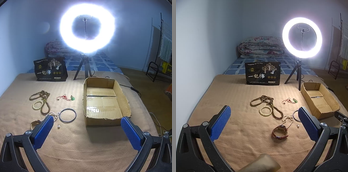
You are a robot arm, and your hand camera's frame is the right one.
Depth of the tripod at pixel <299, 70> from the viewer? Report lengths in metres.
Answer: About 0.497 metres.
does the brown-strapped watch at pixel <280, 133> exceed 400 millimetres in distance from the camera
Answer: No.
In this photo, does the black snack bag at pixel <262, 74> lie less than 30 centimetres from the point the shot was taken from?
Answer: No.
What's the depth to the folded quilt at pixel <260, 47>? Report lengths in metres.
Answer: About 1.116 metres.
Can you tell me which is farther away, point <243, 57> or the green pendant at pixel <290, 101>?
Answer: Point <243, 57>.
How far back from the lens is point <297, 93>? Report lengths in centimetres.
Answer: About 49.5 centimetres.
